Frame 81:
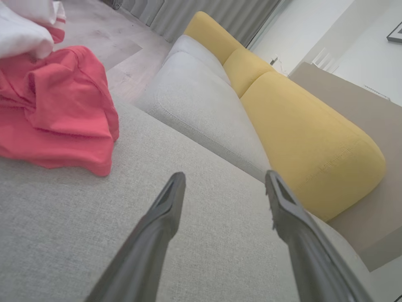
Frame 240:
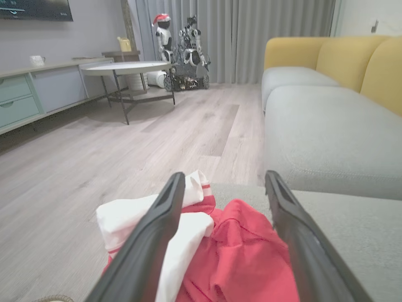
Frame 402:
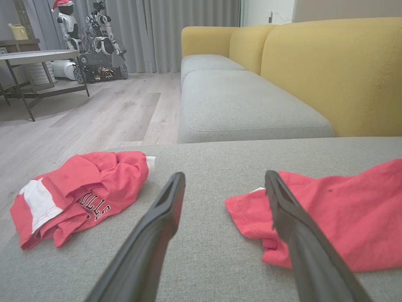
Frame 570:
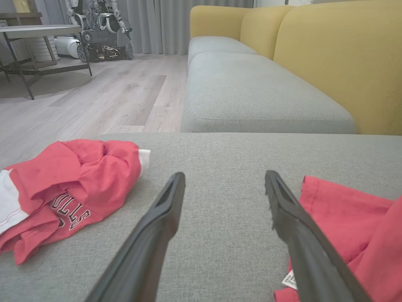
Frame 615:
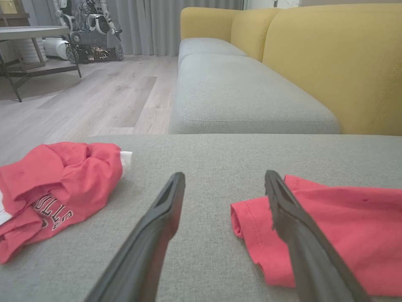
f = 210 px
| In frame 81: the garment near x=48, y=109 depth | 21 centimetres |
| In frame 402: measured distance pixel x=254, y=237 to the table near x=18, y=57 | 214 centimetres |
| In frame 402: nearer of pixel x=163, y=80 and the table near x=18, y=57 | the table near x=18, y=57 |
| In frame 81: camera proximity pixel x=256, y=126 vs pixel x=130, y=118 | pixel x=130, y=118 |
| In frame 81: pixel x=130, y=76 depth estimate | 154 centimetres |
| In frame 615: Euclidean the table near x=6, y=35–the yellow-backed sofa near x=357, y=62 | 205 centimetres |
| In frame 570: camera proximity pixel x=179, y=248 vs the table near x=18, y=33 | pixel x=179, y=248 |
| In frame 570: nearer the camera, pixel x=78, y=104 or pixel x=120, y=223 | pixel x=120, y=223 |
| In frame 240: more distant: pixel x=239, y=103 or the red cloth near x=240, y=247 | pixel x=239, y=103 |
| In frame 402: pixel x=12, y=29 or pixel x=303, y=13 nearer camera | pixel x=303, y=13 |
